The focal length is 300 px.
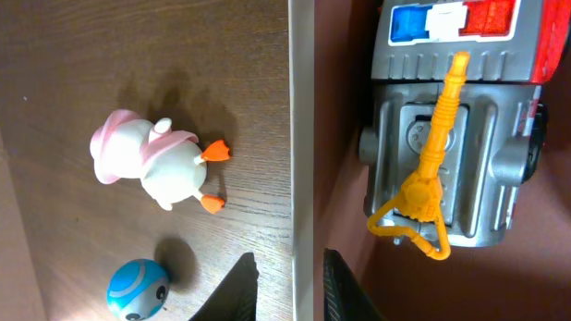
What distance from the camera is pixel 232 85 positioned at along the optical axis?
22.1 centimetres

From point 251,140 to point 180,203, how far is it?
11.2 cm

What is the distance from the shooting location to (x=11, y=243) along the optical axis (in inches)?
23.14

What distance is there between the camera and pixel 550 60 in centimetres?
8.9

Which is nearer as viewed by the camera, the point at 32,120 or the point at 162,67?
the point at 162,67

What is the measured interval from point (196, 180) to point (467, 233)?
19.0cm

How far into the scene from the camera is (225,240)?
0.259 m

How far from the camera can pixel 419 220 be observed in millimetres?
92

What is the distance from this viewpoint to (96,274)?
0.433 metres

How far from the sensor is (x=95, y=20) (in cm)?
30.5

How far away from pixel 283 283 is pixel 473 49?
200 mm

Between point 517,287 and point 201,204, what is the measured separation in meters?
0.223

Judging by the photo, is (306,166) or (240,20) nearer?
(306,166)

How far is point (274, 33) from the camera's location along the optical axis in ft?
0.633

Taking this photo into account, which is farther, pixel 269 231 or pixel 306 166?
pixel 269 231

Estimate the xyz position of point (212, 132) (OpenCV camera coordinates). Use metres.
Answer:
(-0.060, -0.023, 0.242)

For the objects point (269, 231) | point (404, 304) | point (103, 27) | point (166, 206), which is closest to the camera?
point (404, 304)

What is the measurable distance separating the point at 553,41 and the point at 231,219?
0.723 feet

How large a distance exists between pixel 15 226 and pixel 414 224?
77.1cm

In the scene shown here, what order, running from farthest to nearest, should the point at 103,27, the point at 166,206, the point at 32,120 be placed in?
the point at 32,120
the point at 103,27
the point at 166,206

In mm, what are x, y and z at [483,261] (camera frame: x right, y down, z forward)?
(99, 50, 151)

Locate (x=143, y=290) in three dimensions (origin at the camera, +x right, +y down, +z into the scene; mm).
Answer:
(-136, 125, 285)

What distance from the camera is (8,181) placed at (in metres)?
0.573
